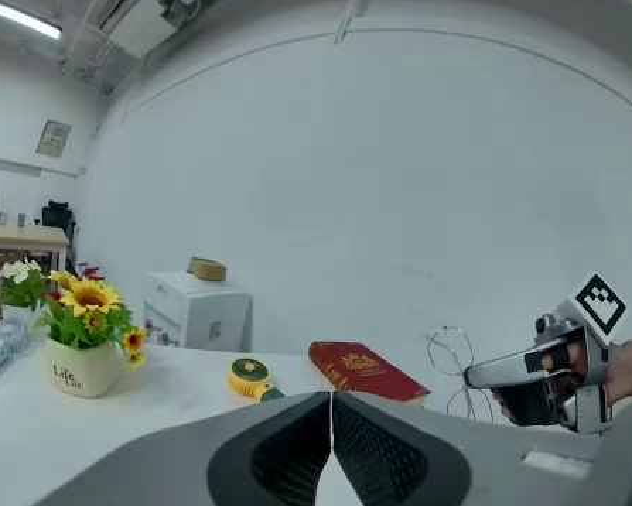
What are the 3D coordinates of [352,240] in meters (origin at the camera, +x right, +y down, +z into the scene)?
(0.121, -0.041, 0.704)

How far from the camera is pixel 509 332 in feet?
1.517

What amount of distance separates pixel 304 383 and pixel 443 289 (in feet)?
1.558

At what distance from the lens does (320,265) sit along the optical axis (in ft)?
2.428

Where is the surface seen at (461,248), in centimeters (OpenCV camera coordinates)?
(43.5, -2.6, 56.2)

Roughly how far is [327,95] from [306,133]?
20.3 centimetres

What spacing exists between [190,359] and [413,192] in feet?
2.509

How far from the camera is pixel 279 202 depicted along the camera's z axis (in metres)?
0.845

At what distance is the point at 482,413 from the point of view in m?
0.434

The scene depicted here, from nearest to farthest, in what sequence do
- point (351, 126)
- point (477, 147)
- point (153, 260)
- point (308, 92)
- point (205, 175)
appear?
point (477, 147) < point (351, 126) < point (308, 92) < point (205, 175) < point (153, 260)

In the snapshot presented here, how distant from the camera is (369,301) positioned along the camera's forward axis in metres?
0.654

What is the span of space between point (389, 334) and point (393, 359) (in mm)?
86

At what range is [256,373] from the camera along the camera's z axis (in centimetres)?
35.5

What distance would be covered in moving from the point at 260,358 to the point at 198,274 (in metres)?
0.399

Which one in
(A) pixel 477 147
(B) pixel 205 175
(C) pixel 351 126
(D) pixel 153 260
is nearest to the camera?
(A) pixel 477 147

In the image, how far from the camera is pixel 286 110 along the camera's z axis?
904mm

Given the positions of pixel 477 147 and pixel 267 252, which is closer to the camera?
pixel 477 147

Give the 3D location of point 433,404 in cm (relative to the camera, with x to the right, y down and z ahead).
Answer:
(37.4, 48.1, 51.7)

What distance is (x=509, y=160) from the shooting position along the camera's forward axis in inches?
20.63

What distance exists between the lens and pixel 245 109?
1022 millimetres

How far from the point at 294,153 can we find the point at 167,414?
2.946 feet

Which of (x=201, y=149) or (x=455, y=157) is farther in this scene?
(x=201, y=149)

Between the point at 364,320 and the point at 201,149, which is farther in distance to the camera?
the point at 201,149
